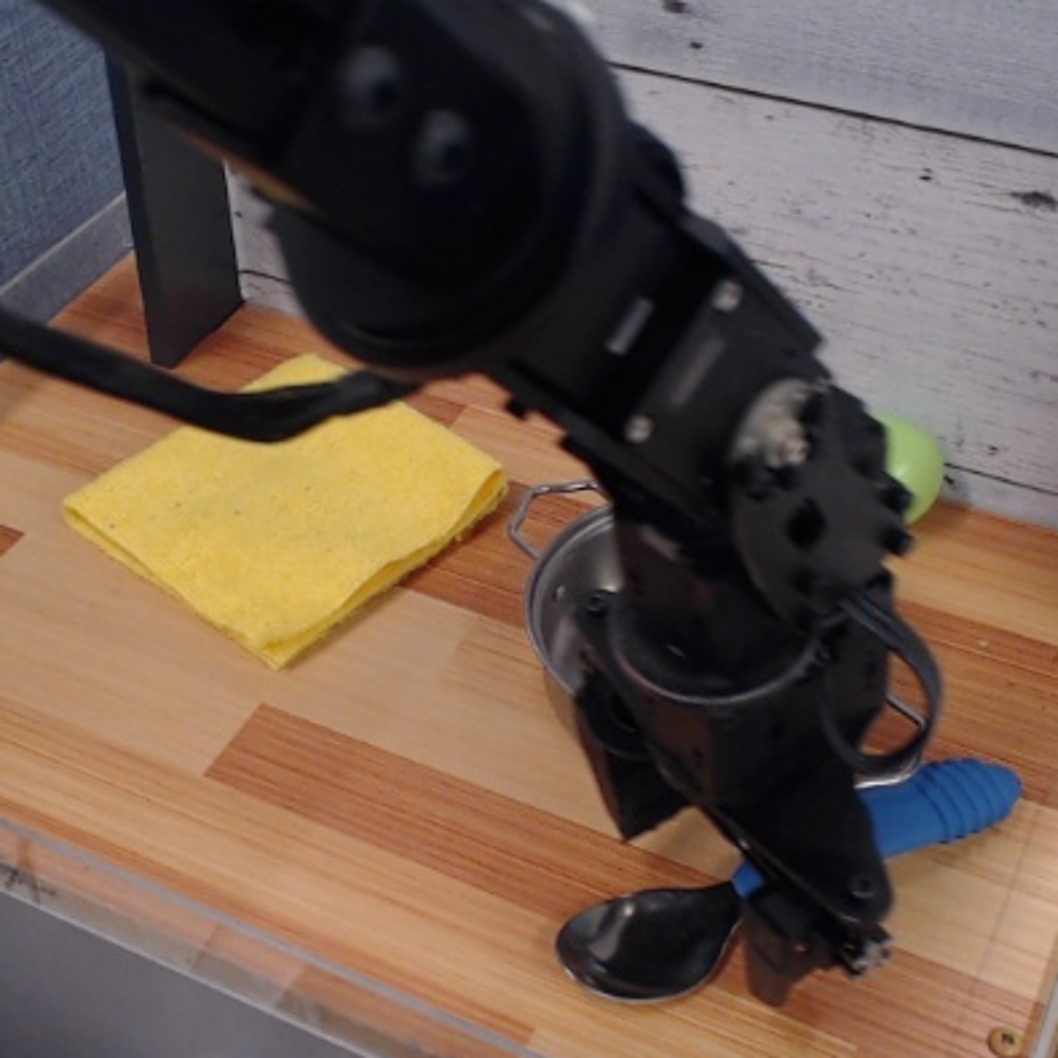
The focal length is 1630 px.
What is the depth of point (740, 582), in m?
0.282
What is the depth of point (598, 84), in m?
0.188
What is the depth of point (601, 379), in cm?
22.4
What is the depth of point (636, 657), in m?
0.311
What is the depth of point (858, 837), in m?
0.331
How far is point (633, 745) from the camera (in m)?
0.385
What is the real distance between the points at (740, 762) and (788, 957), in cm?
4.6
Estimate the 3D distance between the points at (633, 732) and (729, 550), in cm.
10.8
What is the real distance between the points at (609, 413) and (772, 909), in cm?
14.8
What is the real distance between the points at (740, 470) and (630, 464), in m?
0.026
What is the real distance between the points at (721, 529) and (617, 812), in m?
0.139
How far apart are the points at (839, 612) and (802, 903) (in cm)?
7.3
